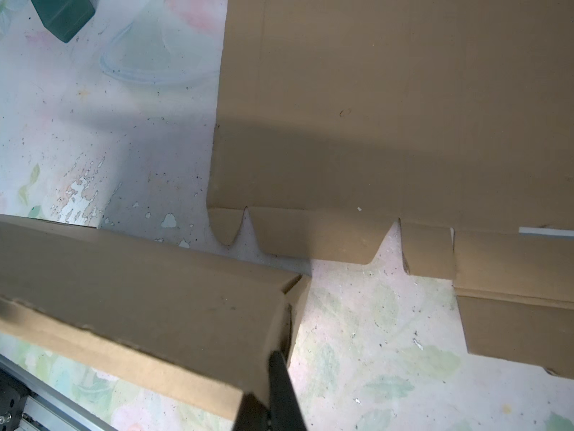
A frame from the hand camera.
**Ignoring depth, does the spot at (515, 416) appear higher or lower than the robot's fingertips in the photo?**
Lower.

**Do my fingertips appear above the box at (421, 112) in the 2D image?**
No.

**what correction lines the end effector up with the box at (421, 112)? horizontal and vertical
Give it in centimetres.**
16.1 cm right / 7.2 cm up.

